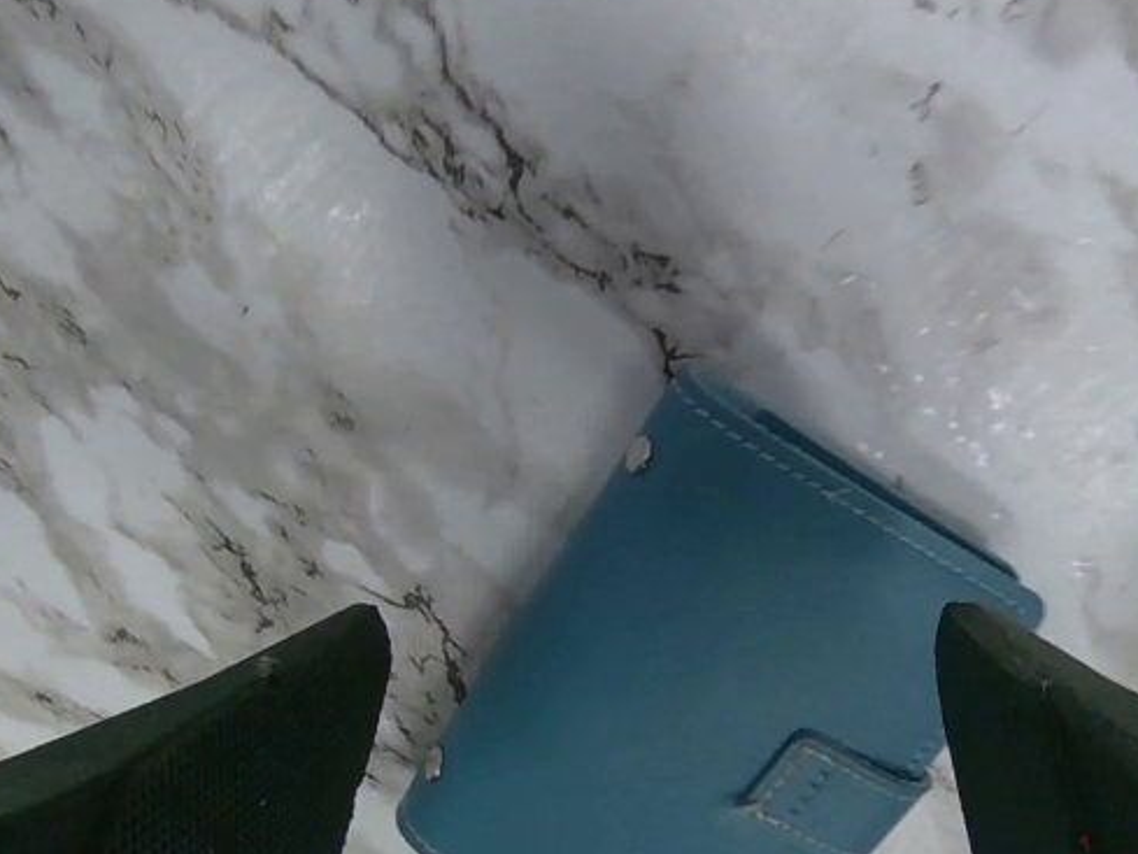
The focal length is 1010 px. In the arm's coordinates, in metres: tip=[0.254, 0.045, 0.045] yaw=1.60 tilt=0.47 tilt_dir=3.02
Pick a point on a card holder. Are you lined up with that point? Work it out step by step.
Card holder: pixel (690, 743)
Where the gripper would land: (655, 564)
Error right in the picture ≈ 0.005 m
Error up in the picture ≈ -0.035 m
Picture right, in the arm's axes = (cos(yaw), sin(yaw)) = (cos(1.60), sin(1.60)) = (-0.029, 1.000)
Picture up, in the arm's axes = (-sin(yaw), cos(yaw)) = (-1.000, -0.029)
Move = error right · picture right + error up · picture up = 0.005 · (-0.029, 1.000) + (-0.035) · (-1.000, -0.029) = (0.035, 0.006) m
New position = tip + move = (0.254, 0.045) + (0.035, 0.006) = (0.289, 0.051) m
Length of the move = √(0.035² + 0.006²) = 0.036 m
Lined up (within 0.02 m)? 0.036 ≥ 0.02, so no
